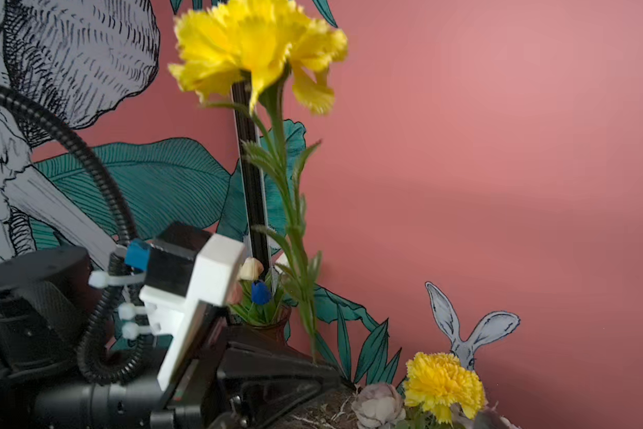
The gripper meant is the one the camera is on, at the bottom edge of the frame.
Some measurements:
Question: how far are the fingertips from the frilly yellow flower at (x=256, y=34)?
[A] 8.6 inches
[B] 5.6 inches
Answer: B

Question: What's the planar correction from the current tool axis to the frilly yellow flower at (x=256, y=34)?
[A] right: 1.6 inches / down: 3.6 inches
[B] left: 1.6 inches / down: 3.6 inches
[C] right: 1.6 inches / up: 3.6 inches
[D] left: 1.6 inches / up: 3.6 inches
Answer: D

